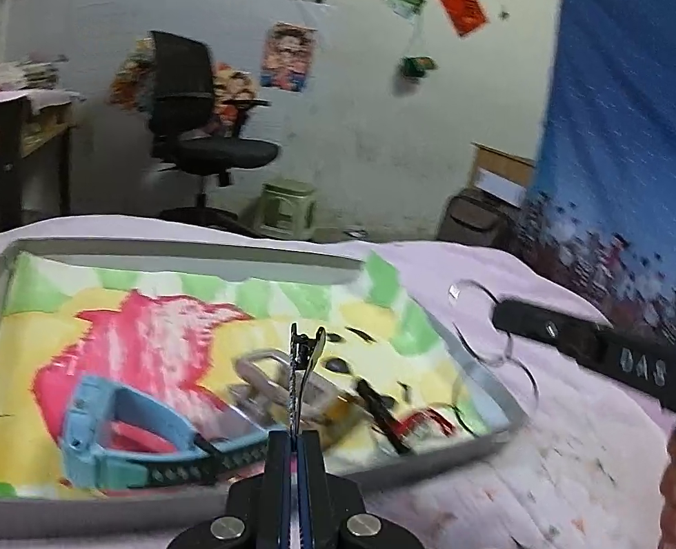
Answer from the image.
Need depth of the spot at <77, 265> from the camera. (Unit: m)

0.31 m

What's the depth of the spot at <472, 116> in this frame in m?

2.67 m

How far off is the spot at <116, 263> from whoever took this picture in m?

0.33 m

